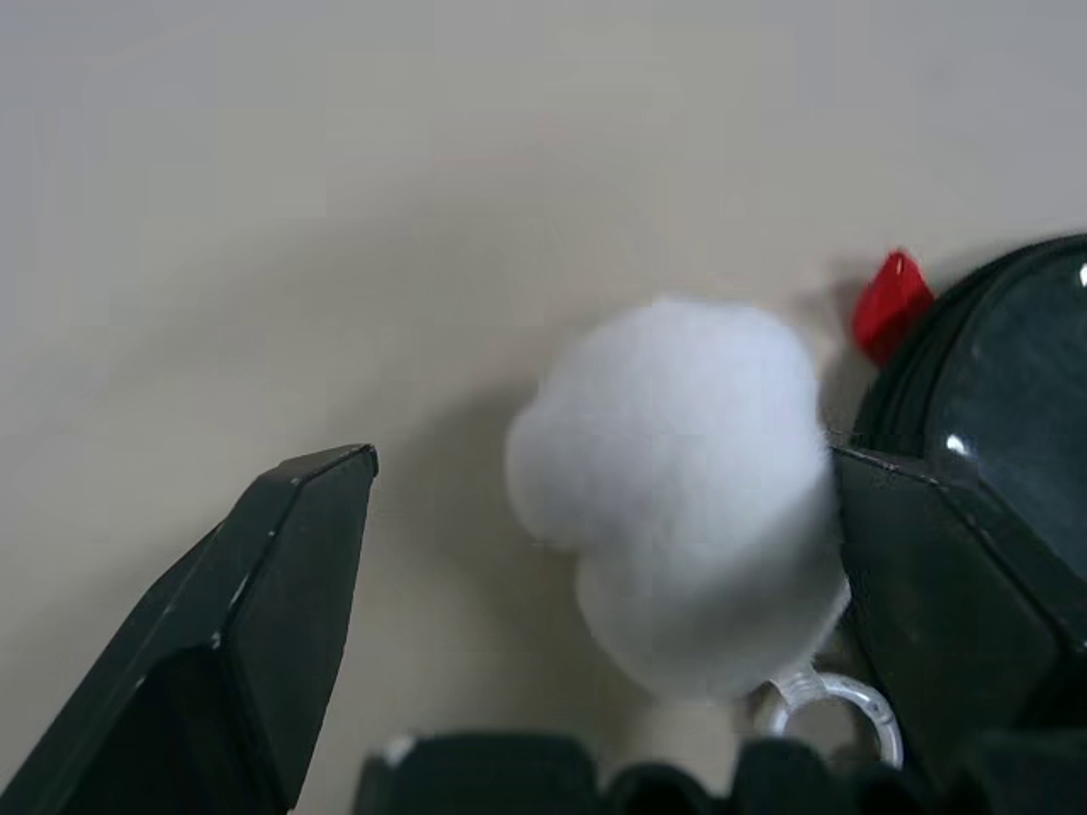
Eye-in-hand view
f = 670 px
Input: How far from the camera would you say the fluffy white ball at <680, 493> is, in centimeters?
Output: 8.9 cm
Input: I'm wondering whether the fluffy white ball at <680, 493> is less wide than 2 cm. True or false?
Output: false
